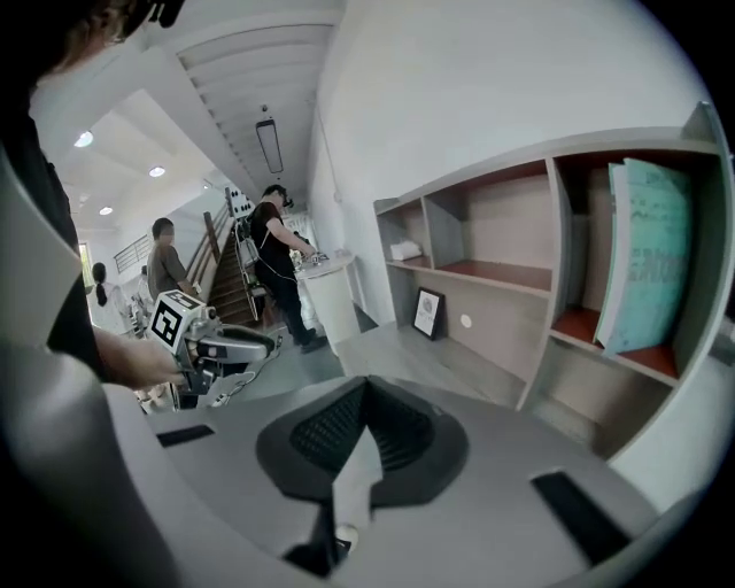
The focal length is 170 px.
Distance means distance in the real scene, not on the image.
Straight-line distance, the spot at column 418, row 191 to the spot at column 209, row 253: 4.88 metres.
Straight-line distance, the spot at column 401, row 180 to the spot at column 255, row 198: 4.08 metres.
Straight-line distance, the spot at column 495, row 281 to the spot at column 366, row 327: 1.56 metres.
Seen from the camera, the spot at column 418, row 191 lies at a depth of 0.57 metres.
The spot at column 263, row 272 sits 1.39 metres from the camera.
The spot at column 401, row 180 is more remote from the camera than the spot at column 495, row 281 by 0.35 metres.
